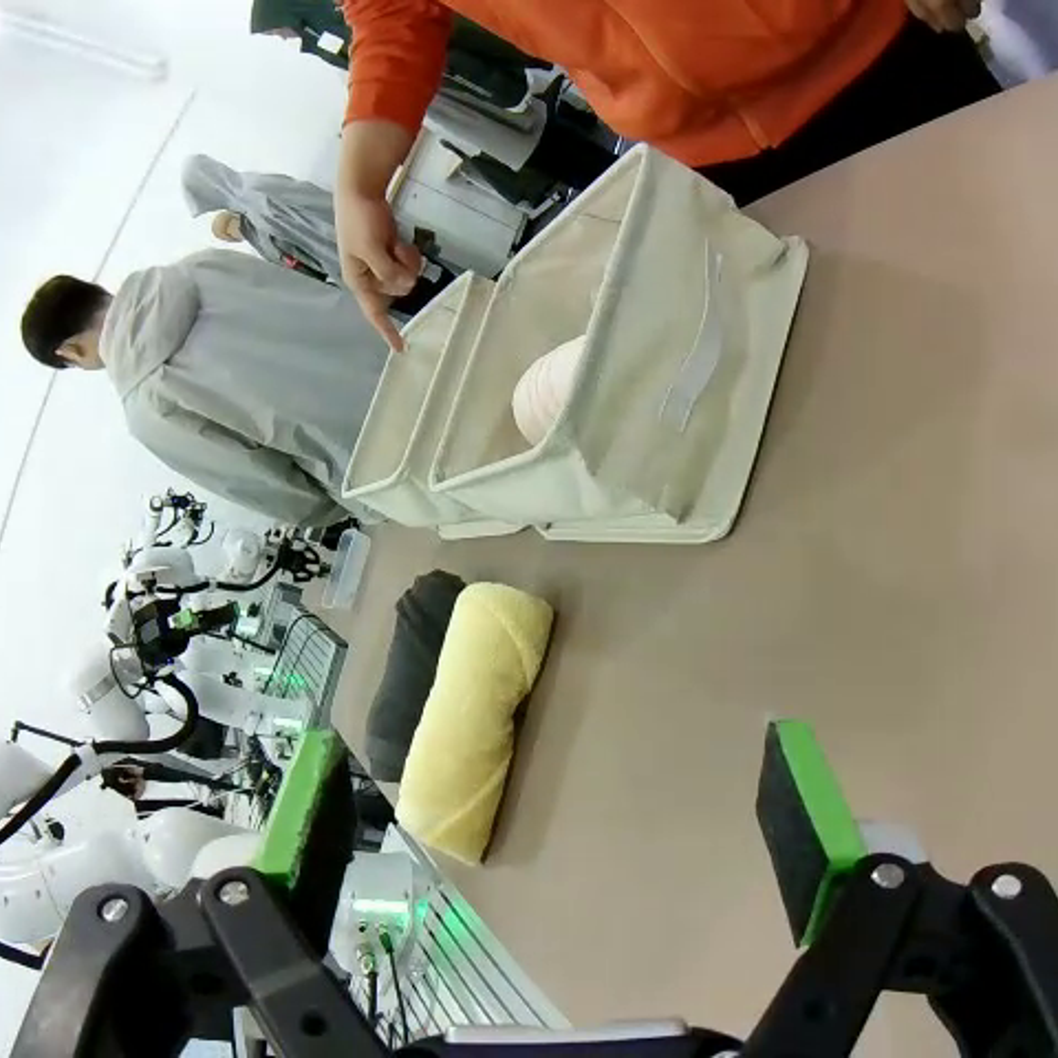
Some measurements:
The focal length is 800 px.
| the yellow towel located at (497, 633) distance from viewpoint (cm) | 60.7 |
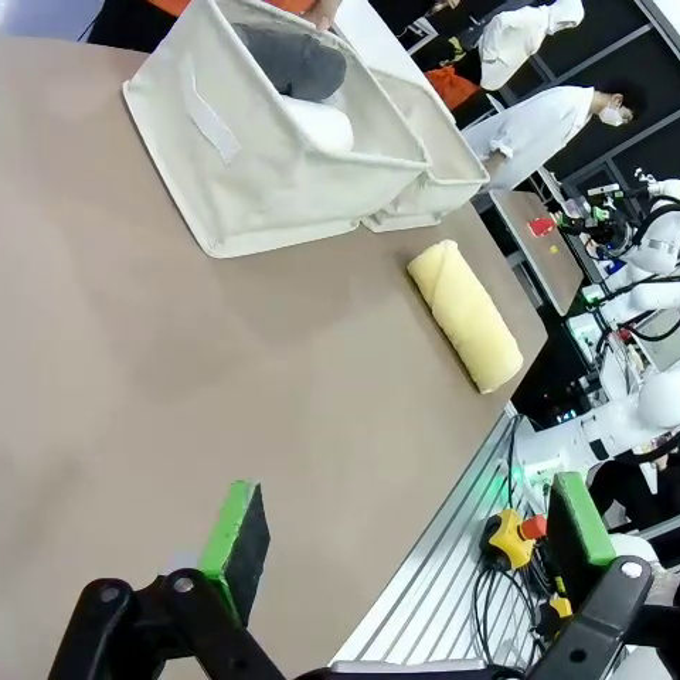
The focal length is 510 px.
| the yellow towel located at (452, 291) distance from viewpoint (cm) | 68.5 |
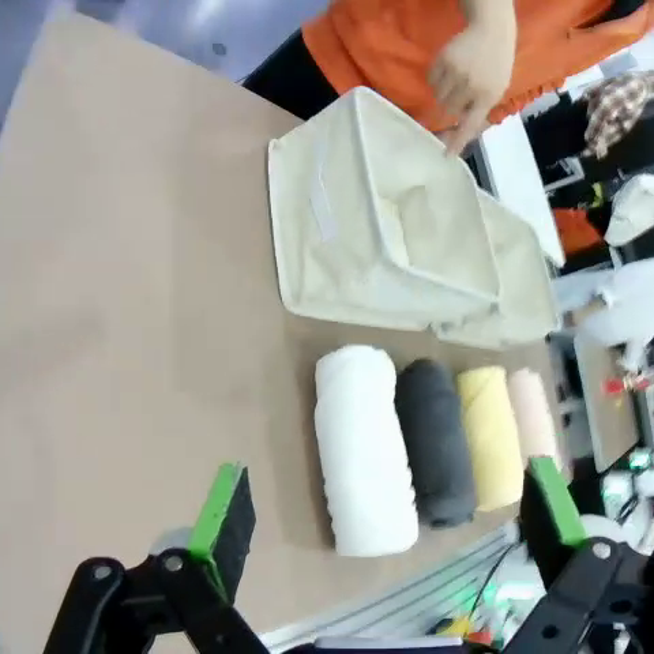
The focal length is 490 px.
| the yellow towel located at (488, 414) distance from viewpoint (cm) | 70.8 |
